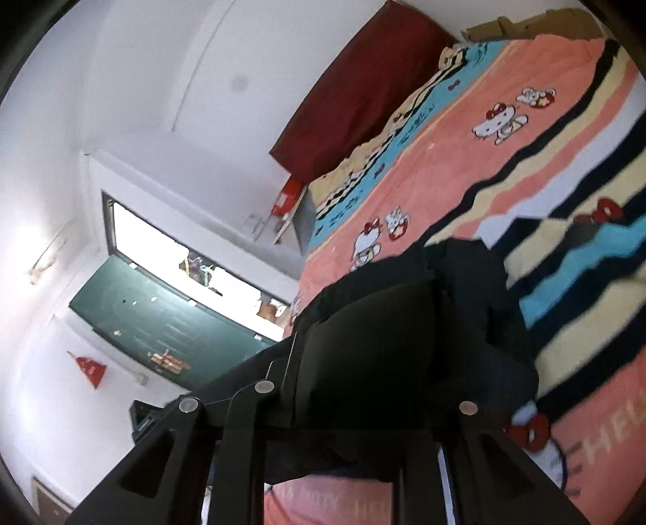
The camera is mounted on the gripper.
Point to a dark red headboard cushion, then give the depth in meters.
x=363, y=85, 1.2 m

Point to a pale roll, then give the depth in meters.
Not in view

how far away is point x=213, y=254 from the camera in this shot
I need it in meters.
1.6 m

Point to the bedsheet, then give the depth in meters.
x=485, y=133, 0.5 m

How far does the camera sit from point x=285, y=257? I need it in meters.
1.7 m

